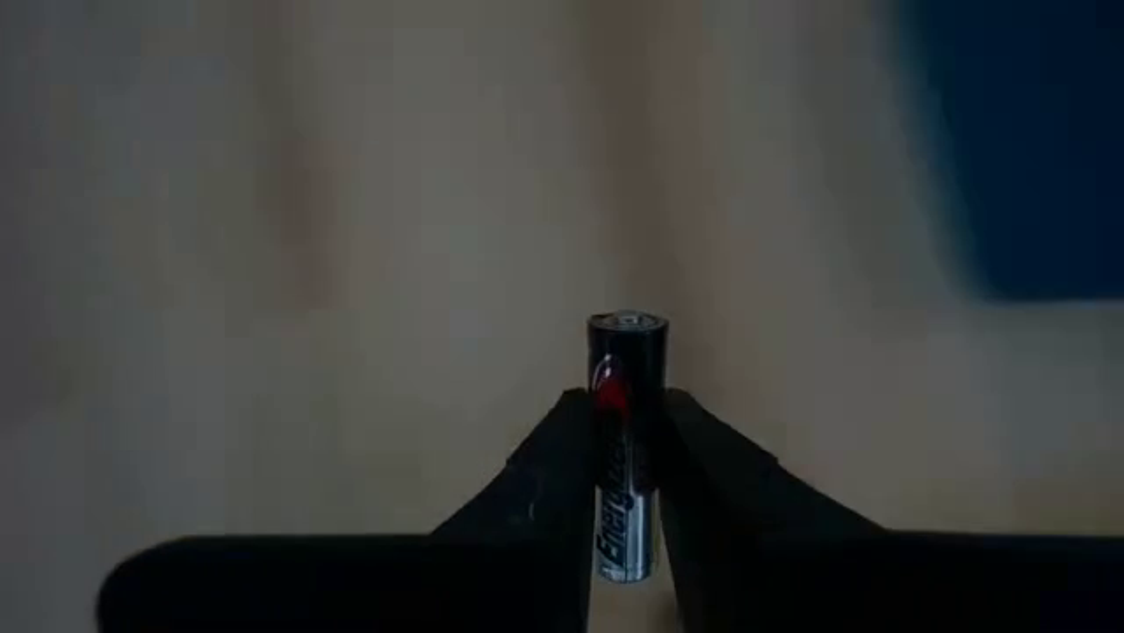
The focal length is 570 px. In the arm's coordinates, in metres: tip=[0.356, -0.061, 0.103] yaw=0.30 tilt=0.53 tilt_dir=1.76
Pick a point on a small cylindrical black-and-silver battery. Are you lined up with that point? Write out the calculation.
Small cylindrical black-and-silver battery: pixel (626, 440)
Going straight down, the gripper lands at: (577, 414)
Gap right in the image ≈ -0.002 m
Gap up in the image ≈ -0.004 m
Image right, in the arm's axes = (cos(yaw), sin(yaw)) = (cos(0.30), sin(0.30)) = (0.955, 0.296)
Image up, in the arm's axes = (-sin(yaw), cos(yaw)) = (-0.296, 0.955)
Move = gap right × image right + gap up × image up = -0.002 × (0.955, 0.296) + (-0.004) × (-0.296, 0.955) = (-0.001, -0.004) m
Target = tip + move = (0.356, -0.061) + (-0.001, -0.004) = (0.355, -0.065) m
Length of the move = √((-0.001)² + (-0.004)²) = 0.004 m
Lined up (within 0.02 m)? 0.004 < 0.02, so yes
